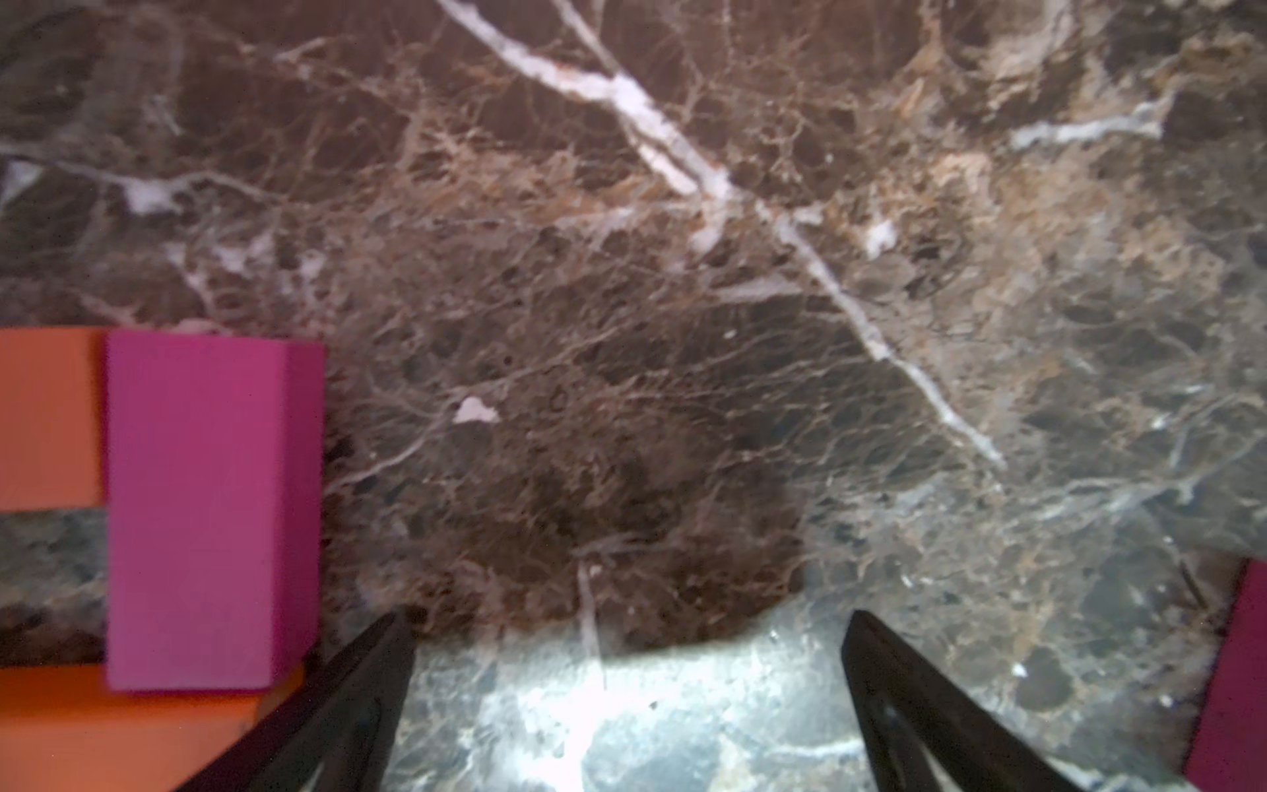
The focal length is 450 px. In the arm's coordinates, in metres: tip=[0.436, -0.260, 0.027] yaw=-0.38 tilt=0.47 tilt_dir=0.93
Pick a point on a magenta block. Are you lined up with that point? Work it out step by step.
Magenta block: pixel (199, 514)
Where the gripper would land: (618, 616)
Gap right in the image ≈ -0.075 m
Gap up in the image ≈ 0.029 m
Image right, in the arm's axes = (cos(yaw), sin(yaw)) = (cos(-0.38), sin(-0.38)) = (0.929, -0.371)
Image up, in the arm's axes = (-sin(yaw), cos(yaw)) = (0.371, 0.929)
Move = gap right * image right + gap up * image up = -0.075 * (0.929, -0.371) + 0.029 * (0.371, 0.929) = (-0.059, 0.055) m
New position = tip + move = (0.436, -0.260) + (-0.059, 0.055) = (0.377, -0.205) m
Length of the move = sqrt((-0.059)^2 + 0.055^2) = 0.081 m
Lined up (within 0.02 m)? 0.081 >= 0.02, so no
